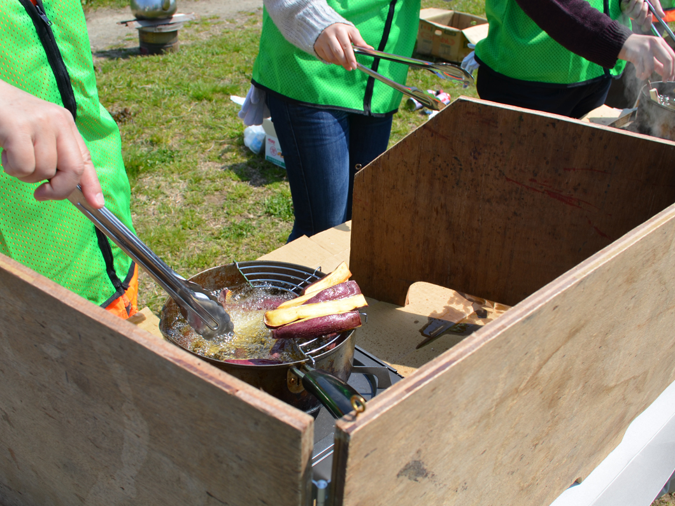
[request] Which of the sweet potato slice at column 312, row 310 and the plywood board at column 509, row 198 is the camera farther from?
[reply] The plywood board.
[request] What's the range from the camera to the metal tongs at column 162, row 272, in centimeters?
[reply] Around 81.2 centimeters.
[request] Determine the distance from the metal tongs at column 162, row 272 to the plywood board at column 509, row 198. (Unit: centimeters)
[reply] Around 56.8 centimeters.
